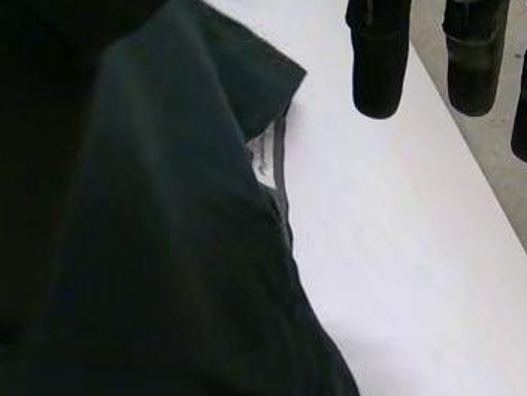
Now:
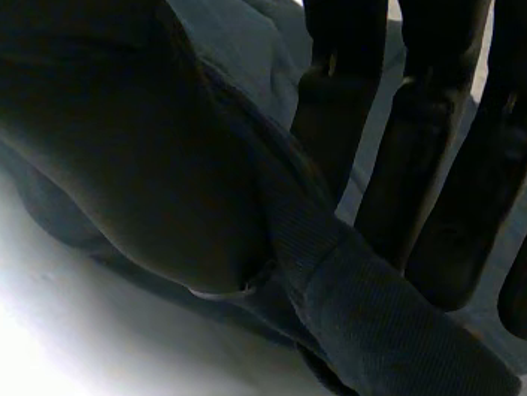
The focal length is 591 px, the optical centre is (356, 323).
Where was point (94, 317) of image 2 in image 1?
out of view
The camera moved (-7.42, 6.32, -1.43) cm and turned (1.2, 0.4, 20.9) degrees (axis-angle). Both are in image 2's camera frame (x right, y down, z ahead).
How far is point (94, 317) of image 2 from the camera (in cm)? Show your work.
Match in image 1: out of view, so can't triangulate
Depth by eye ≈ 18.7 cm
